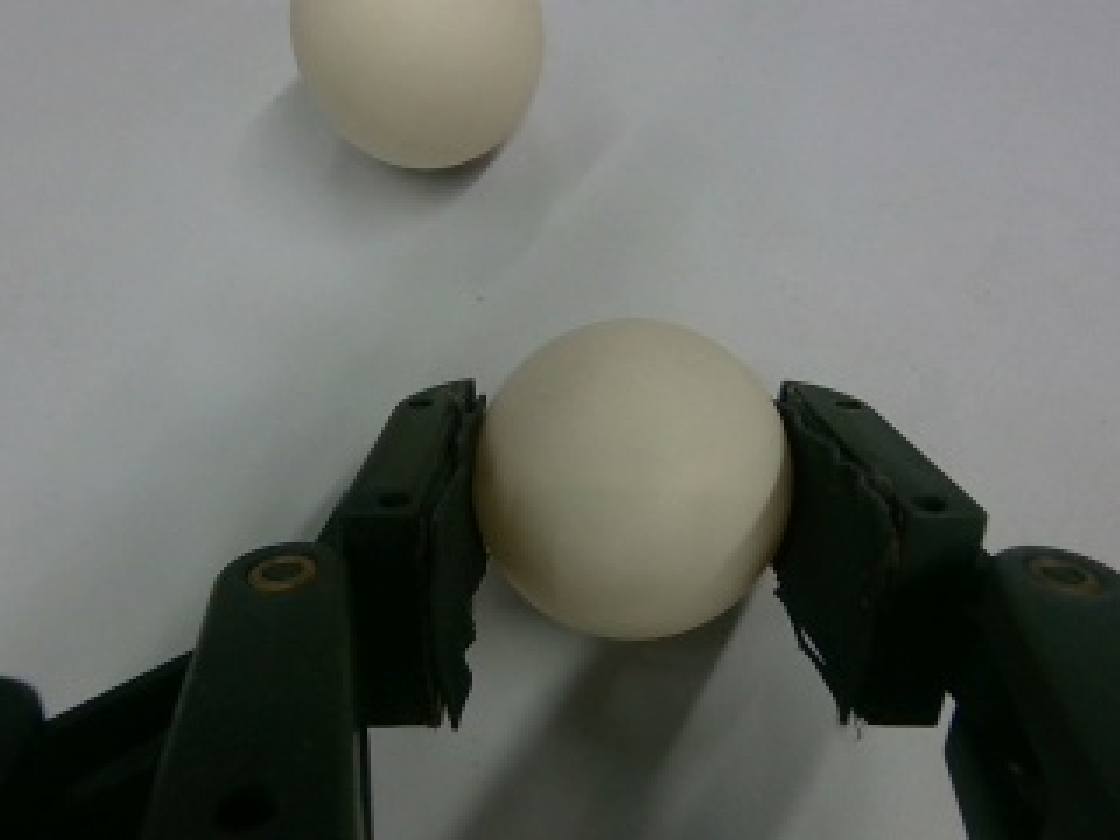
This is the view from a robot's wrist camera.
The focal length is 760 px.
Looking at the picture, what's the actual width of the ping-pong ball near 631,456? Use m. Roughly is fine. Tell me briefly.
Something like 0.03 m.
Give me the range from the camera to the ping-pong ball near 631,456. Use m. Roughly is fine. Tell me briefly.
About 0.07 m from the camera.
